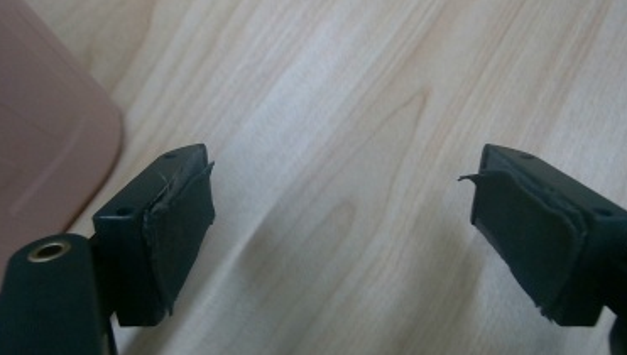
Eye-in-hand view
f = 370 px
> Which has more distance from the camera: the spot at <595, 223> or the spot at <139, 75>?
the spot at <139, 75>
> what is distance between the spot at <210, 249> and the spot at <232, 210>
1.4 cm
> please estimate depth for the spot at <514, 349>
9.9 cm
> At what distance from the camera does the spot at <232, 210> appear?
12.1 cm
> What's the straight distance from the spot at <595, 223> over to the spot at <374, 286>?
6.0 cm
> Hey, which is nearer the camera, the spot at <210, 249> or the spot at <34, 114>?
the spot at <34, 114>
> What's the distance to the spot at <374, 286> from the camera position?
10.8 cm
